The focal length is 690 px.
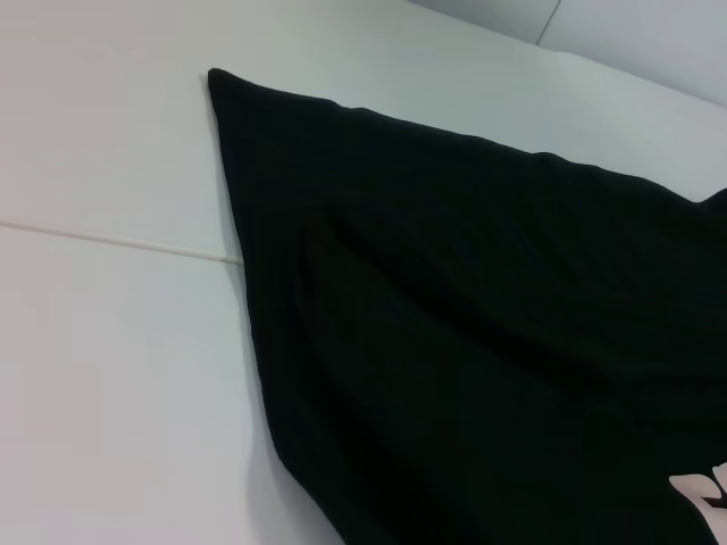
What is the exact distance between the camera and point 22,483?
20.4 cm

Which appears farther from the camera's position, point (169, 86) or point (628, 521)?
point (169, 86)

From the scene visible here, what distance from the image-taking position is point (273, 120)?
1.447 feet

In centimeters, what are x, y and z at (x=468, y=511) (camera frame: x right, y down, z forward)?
(4.0, 8.4, 25.0)

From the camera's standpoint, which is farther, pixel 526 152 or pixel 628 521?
pixel 526 152

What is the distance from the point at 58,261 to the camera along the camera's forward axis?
0.916 feet

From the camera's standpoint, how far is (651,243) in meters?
0.515

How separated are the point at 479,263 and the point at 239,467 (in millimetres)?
210

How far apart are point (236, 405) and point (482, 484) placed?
0.319 feet

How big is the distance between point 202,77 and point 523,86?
386 millimetres

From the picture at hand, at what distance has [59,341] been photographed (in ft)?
0.815

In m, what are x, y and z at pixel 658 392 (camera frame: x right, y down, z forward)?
(0.157, 0.060, 0.362)

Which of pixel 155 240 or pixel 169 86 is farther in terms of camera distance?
pixel 169 86

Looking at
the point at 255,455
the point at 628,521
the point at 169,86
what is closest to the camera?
the point at 255,455

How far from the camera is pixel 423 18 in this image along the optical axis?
784mm

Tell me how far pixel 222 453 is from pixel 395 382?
0.271ft

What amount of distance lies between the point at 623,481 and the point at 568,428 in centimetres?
3.1

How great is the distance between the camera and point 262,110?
1.471 feet

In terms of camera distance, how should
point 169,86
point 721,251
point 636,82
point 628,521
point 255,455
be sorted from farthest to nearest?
point 636,82 > point 721,251 > point 169,86 > point 628,521 > point 255,455

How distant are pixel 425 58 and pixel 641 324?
0.371m

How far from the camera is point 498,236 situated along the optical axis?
43.5 cm

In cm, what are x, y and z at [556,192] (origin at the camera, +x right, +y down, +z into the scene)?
(15.1, -6.4, 52.5)

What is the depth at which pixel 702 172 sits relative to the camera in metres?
0.726
